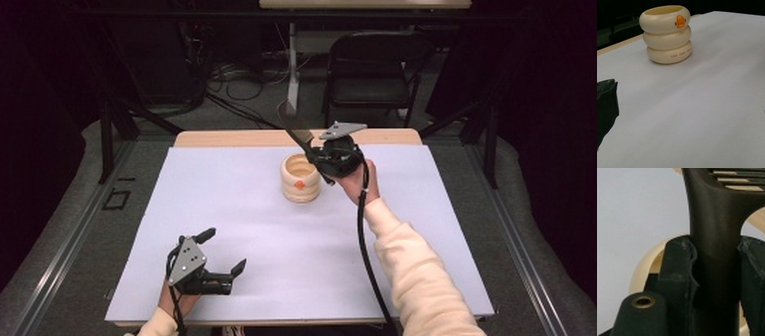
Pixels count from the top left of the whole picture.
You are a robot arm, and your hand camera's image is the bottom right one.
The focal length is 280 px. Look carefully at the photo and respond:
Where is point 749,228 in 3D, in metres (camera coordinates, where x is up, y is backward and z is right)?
(0.031, -0.356, 0.089)

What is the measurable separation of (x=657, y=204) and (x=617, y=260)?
10.3cm

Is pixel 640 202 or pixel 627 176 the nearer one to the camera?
pixel 640 202

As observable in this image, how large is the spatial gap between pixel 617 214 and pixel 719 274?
0.296 meters

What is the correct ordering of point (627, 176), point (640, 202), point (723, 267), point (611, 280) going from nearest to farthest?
point (723, 267) < point (611, 280) < point (640, 202) < point (627, 176)

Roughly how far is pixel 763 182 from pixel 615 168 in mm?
372

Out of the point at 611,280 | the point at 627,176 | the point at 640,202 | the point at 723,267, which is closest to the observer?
the point at 723,267

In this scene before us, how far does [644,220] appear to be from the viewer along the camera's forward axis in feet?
1.160

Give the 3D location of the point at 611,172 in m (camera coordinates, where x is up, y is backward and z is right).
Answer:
(0.118, -0.411, -0.103)

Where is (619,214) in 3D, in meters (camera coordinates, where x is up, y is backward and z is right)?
(0.049, -0.358, -0.079)

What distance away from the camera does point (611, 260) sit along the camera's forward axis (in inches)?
12.30

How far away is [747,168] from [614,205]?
1.010ft

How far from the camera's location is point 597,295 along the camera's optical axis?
0.932 ft

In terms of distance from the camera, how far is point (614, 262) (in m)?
0.311

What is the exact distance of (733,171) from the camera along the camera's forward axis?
8.2 centimetres

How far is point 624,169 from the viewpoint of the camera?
0.418 meters

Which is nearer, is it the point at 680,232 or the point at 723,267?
the point at 723,267

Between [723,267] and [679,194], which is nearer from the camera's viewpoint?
[723,267]

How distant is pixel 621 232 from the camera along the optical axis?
0.339 meters

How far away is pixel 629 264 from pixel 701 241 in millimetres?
237

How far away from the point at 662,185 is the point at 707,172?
330 mm

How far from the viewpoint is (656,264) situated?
197 millimetres

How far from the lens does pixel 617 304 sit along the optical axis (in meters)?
0.279
